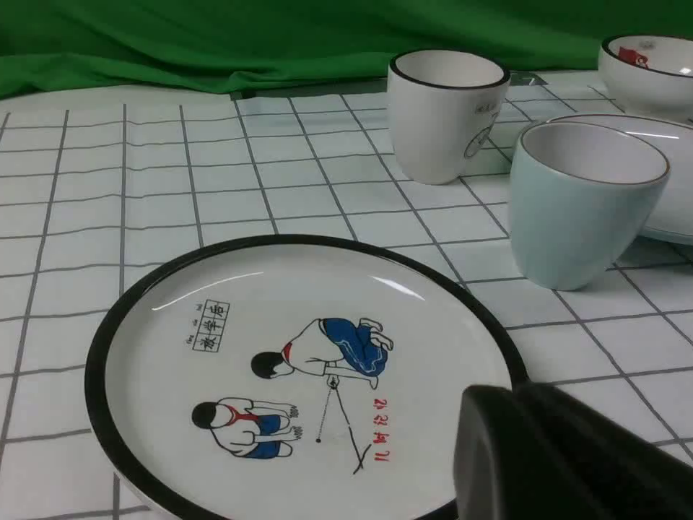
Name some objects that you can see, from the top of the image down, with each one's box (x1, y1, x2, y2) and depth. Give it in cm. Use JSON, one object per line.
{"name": "white cup", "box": [388, 49, 510, 184], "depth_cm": 40.9}
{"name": "light blue cup", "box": [509, 121, 670, 290], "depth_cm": 31.5}
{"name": "white oval plate", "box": [86, 235, 527, 520], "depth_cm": 29.8}

